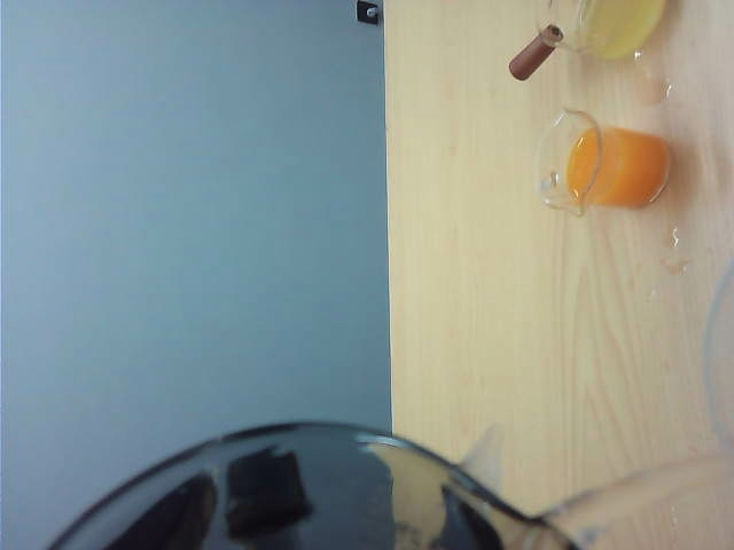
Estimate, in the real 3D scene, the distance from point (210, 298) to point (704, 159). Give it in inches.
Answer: Between point (210, 298) and point (704, 159), the distance is 50.3 inches.
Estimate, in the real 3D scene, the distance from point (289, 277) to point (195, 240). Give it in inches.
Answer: Between point (289, 277) and point (195, 240), the distance is 10.9 inches.
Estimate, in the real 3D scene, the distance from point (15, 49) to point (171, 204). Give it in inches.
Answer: Between point (15, 49) and point (171, 204), the distance is 20.4 inches.
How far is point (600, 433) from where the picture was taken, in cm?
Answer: From the lens, point (600, 433) is about 36.6 centimetres away.
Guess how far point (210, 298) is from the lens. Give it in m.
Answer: In camera coordinates, point (210, 298) has a depth of 1.403 metres.
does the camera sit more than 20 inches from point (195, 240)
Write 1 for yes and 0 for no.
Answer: 1
